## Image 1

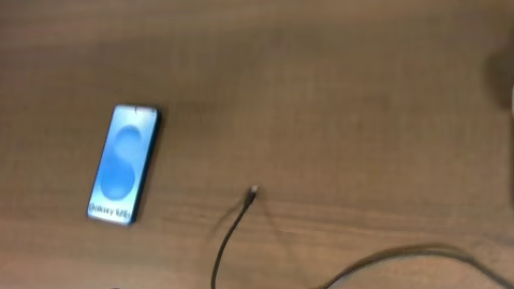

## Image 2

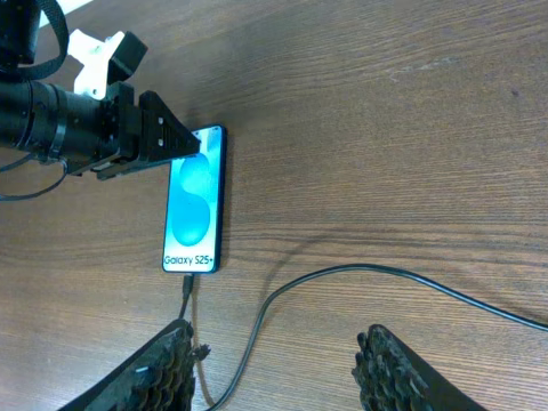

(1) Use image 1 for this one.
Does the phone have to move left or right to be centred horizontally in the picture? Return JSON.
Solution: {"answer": "right"}
